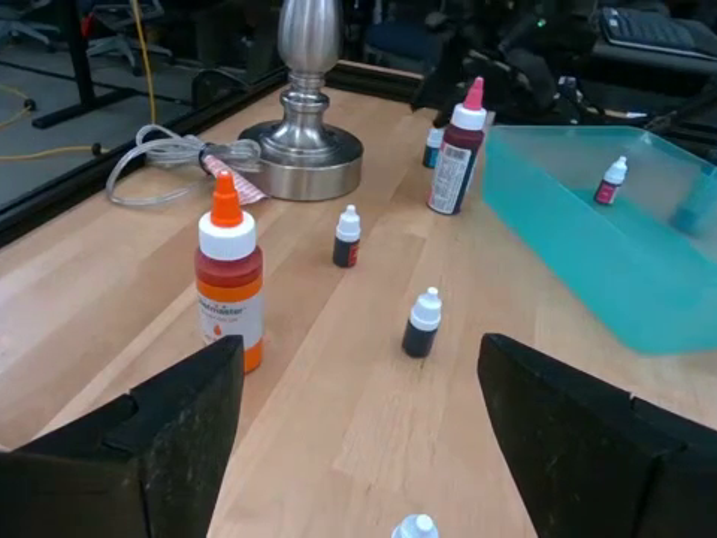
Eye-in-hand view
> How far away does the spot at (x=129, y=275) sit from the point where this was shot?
Roughly 33.7 cm from the viewpoint.
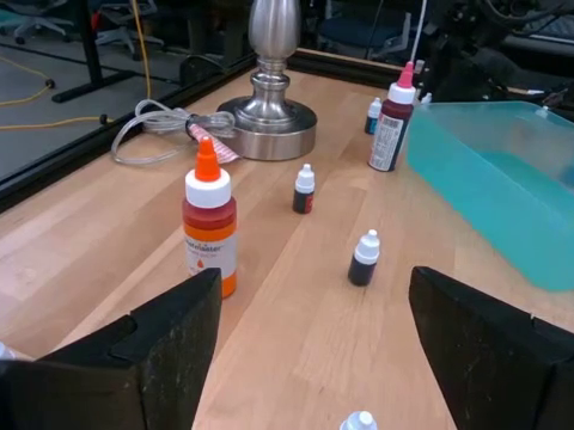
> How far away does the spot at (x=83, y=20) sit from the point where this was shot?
Roughly 282.2 cm from the viewpoint.
